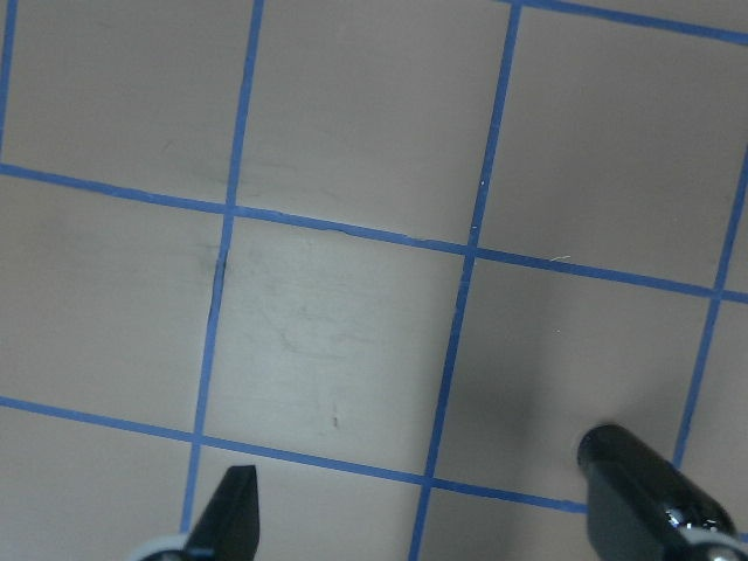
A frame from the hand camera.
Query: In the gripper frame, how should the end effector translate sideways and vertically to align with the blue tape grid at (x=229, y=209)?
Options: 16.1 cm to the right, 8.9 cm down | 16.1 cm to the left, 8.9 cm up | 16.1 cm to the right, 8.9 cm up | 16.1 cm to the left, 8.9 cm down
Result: 16.1 cm to the left, 8.9 cm up
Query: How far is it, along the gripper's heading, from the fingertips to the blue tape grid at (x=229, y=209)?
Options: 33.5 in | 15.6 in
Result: 15.6 in
